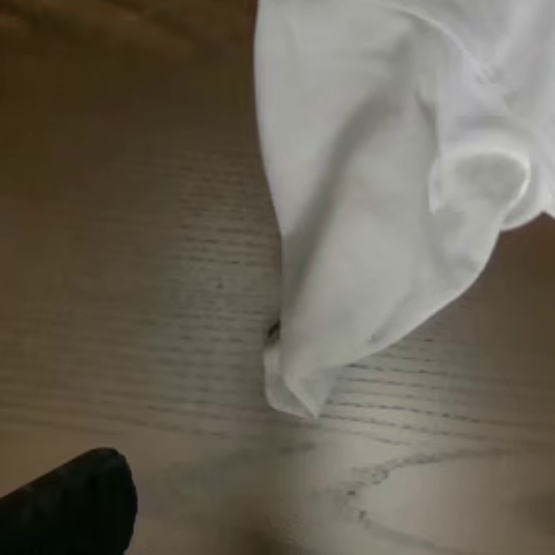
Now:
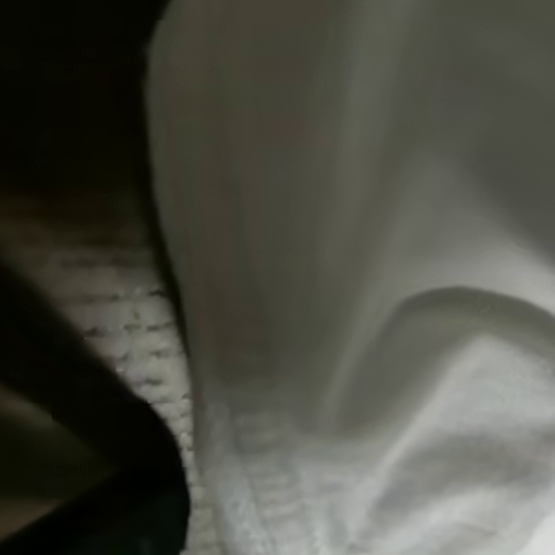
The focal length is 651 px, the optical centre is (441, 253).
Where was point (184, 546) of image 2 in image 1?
on the gripper
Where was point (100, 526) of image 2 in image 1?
on the gripper
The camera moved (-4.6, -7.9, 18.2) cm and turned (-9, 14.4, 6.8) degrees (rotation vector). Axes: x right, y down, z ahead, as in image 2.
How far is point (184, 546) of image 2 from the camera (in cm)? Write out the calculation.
Same point in image 1: it moves with the camera, so can't triangulate
Estimated depth ≈ 9.6 cm
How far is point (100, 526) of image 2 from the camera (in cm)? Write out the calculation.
Same point in image 1: it moves with the camera, so can't triangulate
Estimated depth ≈ 7.2 cm
